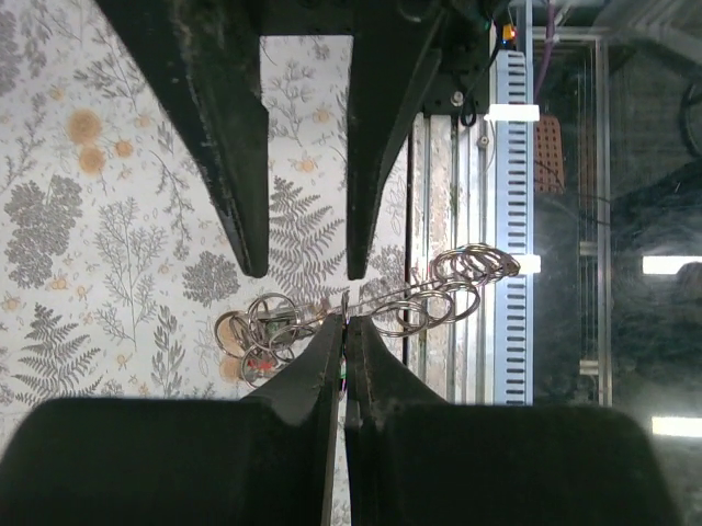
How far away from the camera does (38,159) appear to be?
0.477 metres

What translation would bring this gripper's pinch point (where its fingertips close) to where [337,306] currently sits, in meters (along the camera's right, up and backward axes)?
(-0.014, -0.021, -0.301)

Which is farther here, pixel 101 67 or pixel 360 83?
pixel 101 67

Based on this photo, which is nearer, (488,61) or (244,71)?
(244,71)

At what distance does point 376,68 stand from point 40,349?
1.724 ft

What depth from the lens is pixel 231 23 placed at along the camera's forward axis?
0.105 meters

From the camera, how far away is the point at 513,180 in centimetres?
45.5

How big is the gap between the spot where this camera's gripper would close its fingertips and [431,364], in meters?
0.317

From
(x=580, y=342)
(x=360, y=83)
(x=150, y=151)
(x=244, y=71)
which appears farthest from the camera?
(x=150, y=151)

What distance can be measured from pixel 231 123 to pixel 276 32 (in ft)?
0.169

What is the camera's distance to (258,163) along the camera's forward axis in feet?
0.425

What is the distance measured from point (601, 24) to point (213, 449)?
1.234 metres

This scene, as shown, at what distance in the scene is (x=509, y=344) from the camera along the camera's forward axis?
0.442 m

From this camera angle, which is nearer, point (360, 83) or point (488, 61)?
point (360, 83)

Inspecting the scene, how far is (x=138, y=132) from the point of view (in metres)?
0.475

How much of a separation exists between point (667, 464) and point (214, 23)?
1.782 feet

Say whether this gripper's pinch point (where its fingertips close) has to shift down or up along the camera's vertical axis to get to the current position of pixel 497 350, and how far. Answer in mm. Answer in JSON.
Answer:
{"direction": "down", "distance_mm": 66}

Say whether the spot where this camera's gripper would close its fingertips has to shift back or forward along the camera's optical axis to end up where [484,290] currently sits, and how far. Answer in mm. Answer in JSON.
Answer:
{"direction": "forward", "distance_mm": 298}

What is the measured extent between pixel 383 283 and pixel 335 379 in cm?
36.8

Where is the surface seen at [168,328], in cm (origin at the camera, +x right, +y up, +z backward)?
(-20.0, -6.4, -45.7)

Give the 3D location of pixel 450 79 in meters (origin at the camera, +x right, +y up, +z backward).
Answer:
(0.104, 0.205, -0.458)

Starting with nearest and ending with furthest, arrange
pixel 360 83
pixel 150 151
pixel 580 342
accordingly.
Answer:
pixel 360 83 < pixel 580 342 < pixel 150 151

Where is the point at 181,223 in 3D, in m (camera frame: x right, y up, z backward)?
(-0.189, 0.050, -0.465)

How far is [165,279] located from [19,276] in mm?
167

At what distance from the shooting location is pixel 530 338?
0.441 metres

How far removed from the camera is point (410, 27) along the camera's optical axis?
84 mm

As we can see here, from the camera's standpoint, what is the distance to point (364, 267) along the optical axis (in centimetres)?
12.9
